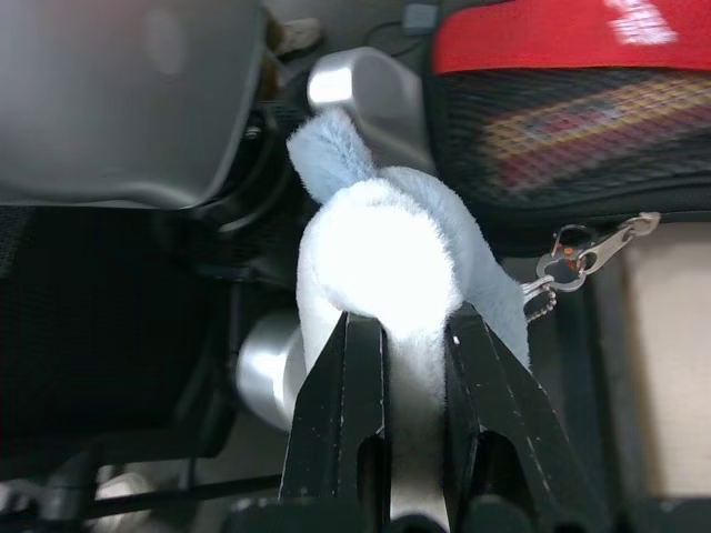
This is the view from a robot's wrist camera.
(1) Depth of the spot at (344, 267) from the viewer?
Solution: 0.084 m
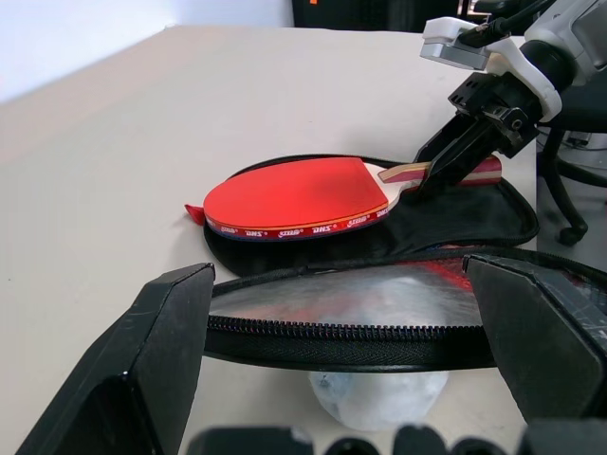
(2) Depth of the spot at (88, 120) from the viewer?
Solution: 0.467 m
